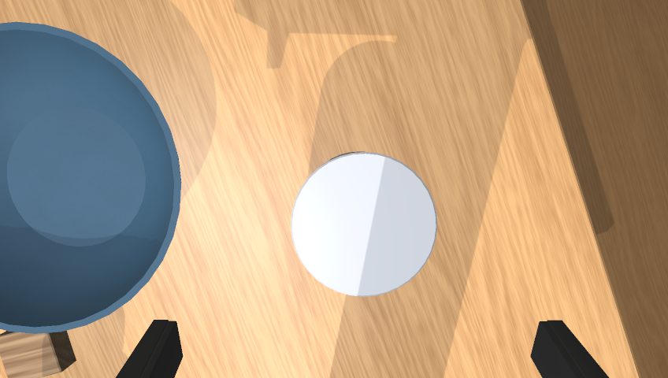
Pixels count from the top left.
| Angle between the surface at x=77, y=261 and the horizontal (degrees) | 35 |
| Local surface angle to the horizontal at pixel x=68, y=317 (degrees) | 70 |
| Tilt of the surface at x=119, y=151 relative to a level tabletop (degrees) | 1 |
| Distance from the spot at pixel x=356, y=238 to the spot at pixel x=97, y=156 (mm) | 140 |
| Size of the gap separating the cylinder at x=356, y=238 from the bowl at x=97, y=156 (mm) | 49 |
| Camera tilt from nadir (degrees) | 5 |
